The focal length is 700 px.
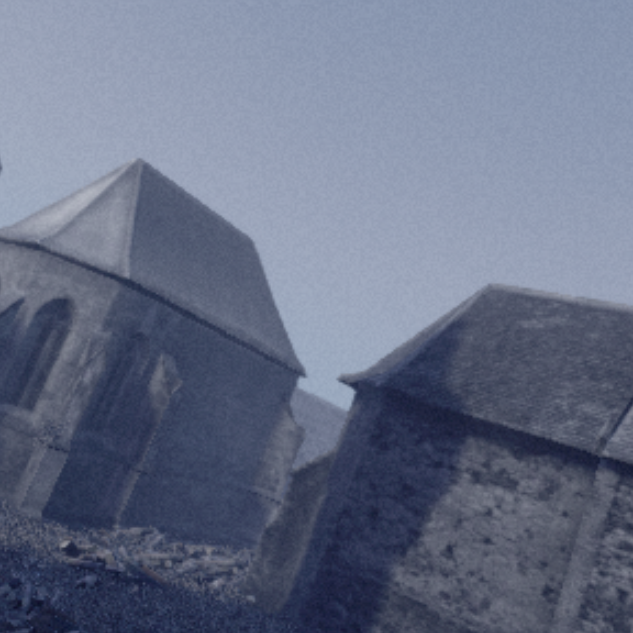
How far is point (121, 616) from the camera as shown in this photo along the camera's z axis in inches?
579

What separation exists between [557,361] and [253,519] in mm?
15320

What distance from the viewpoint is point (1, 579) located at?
1408 cm

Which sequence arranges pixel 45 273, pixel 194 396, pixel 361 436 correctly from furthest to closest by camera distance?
pixel 194 396 > pixel 45 273 > pixel 361 436

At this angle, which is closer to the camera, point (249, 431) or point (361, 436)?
point (361, 436)

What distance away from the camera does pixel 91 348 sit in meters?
21.4

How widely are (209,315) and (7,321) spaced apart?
678 centimetres

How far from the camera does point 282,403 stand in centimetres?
2948

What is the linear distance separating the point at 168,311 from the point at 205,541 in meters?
9.42

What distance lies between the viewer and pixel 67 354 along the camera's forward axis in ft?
71.8

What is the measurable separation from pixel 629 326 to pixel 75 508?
17.6 meters

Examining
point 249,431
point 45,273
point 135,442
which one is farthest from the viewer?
point 249,431

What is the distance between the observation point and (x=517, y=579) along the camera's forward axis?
1570cm

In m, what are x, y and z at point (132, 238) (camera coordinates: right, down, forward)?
(-6.05, -2.57, 23.69)

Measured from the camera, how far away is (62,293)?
2199cm

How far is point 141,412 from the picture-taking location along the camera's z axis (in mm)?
23706

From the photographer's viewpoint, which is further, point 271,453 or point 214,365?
point 271,453

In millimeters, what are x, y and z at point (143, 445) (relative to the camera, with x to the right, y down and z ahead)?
(-5552, 4193, 23135)

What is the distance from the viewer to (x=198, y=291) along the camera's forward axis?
84.7ft

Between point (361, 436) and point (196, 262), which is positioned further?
point (196, 262)

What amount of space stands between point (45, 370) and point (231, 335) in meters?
6.76

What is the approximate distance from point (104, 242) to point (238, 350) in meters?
6.62

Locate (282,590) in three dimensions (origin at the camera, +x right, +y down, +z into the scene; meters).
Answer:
(-0.98, 8.18, 21.06)
